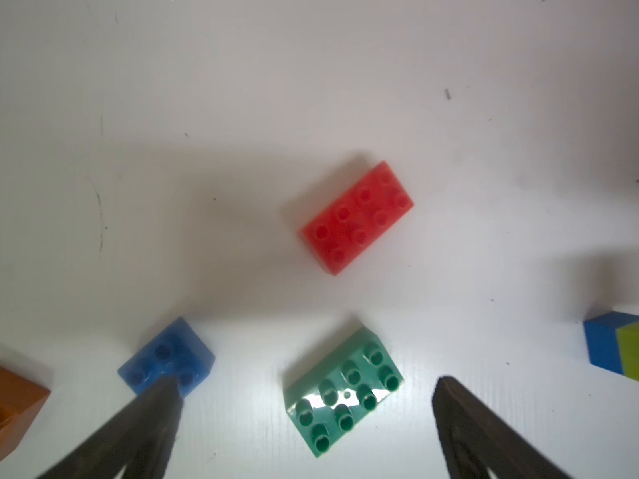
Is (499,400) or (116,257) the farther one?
(499,400)

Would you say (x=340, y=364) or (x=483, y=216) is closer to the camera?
(x=340, y=364)

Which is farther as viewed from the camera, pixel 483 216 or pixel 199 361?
pixel 483 216

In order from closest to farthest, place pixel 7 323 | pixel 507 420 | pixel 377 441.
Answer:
pixel 7 323 < pixel 377 441 < pixel 507 420

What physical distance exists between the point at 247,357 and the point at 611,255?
28.0cm

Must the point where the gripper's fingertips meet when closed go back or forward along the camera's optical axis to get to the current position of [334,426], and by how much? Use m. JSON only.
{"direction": "forward", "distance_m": 0.052}

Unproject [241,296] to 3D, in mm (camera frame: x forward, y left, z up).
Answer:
(157, 47, -32)

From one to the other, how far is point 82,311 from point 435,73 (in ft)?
0.845

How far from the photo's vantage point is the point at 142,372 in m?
0.125

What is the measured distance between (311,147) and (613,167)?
240mm

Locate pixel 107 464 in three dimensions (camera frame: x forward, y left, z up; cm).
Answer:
(6.0, 5.0, -4.9)

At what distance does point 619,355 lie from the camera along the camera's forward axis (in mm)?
192

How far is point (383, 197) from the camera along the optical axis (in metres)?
0.158

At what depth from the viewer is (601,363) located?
204 millimetres

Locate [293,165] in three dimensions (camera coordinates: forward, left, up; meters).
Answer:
(0.165, 0.016, 0.043)

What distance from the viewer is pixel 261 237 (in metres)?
0.160

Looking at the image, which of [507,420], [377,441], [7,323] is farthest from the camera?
[507,420]

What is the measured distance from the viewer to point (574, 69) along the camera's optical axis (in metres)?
0.215

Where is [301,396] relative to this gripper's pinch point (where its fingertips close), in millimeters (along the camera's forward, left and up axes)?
(51, 6, -30)

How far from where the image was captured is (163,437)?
8.3 cm

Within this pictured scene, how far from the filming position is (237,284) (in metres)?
0.156

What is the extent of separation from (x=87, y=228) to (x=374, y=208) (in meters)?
0.159

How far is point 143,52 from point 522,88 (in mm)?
255

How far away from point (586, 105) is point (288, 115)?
0.761 feet

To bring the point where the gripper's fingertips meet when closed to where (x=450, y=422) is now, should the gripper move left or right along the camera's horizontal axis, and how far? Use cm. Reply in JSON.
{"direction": "right", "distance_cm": 4.6}

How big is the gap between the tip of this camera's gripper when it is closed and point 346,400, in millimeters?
66

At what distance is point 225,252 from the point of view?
0.509 ft
